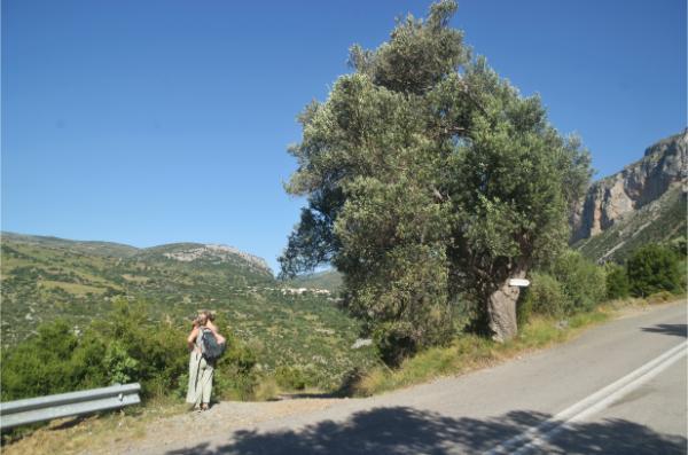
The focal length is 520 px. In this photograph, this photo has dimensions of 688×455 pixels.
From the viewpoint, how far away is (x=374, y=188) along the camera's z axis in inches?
489

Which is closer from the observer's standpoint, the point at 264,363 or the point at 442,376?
the point at 442,376

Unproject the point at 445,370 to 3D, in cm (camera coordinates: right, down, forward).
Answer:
(219, 309, 1127)

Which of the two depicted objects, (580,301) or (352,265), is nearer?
(352,265)

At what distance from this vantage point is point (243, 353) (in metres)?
13.8

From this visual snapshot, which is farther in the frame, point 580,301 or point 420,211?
point 580,301

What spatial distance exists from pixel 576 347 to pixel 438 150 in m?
6.24

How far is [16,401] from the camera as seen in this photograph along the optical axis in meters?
6.84

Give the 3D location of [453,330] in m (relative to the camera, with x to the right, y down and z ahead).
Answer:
(3.05, 2.87, 14.55)

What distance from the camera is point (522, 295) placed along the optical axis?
57.4ft

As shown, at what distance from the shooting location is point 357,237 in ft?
41.9

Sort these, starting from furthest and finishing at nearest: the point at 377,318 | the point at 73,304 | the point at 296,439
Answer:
the point at 73,304 → the point at 377,318 → the point at 296,439

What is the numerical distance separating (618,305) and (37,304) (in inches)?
2073

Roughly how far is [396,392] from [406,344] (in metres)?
5.65

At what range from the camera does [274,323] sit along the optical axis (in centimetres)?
7538

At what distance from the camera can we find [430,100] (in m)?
14.7

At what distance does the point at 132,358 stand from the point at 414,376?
569 cm

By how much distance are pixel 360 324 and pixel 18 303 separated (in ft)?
163

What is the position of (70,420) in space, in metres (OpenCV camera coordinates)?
(-4.13, 2.91, 7.90)

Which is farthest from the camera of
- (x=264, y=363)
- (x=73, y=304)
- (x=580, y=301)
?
(x=73, y=304)

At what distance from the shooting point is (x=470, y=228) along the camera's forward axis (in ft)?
42.0

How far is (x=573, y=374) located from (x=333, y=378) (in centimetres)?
2898

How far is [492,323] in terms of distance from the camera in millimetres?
14281
